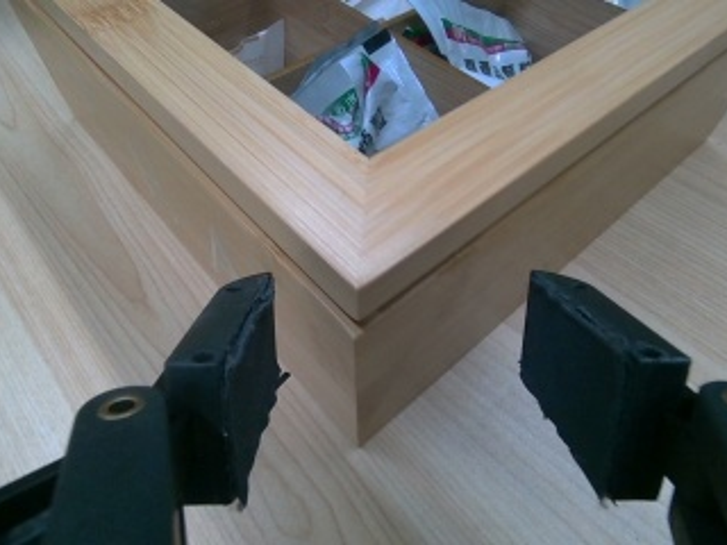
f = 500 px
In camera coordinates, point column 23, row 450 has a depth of 0.157 m.
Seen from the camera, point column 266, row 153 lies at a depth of 0.107 m.
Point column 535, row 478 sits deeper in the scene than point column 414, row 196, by 0.052 m.
